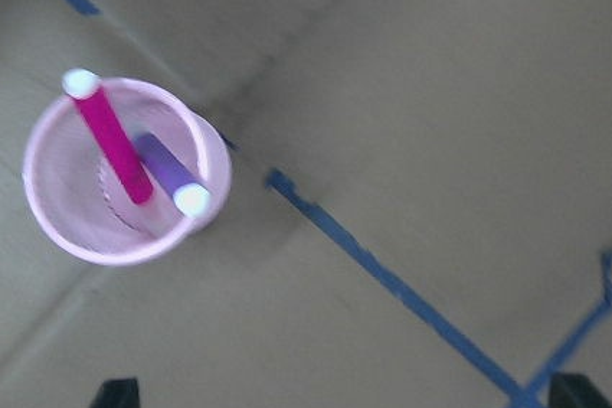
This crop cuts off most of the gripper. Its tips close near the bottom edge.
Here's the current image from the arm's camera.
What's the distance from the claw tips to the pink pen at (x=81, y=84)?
0.204 metres

